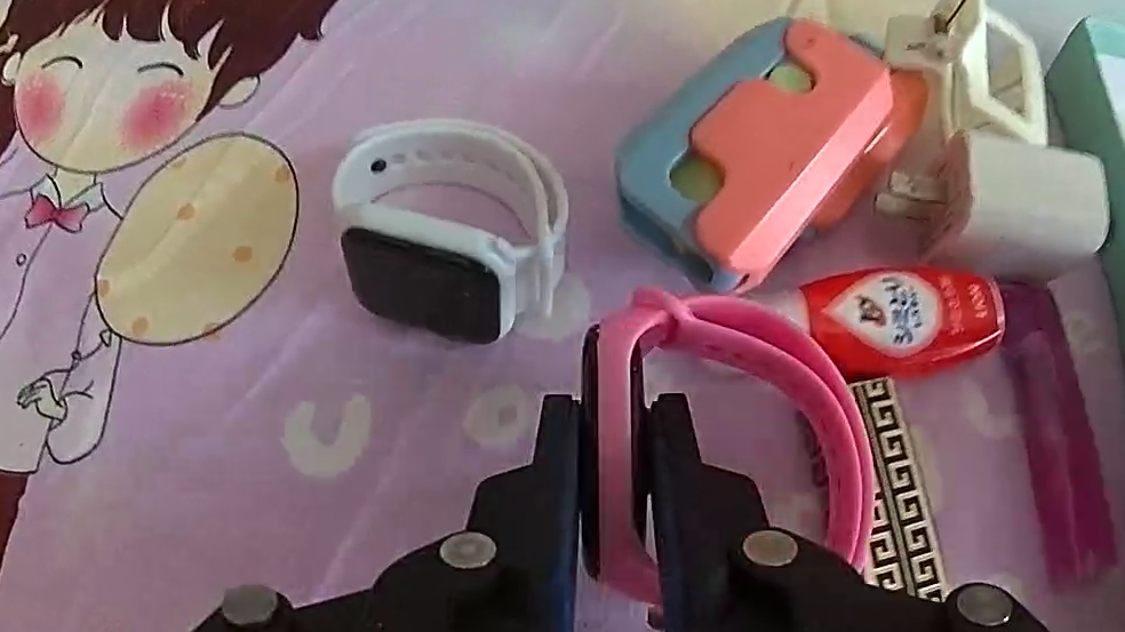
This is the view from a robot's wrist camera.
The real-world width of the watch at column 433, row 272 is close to 49 millimetres.
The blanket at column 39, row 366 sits 144 millimetres from the camera.
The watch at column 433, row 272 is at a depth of 142 millimetres.
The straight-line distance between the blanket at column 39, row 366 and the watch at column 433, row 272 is 123 millimetres.
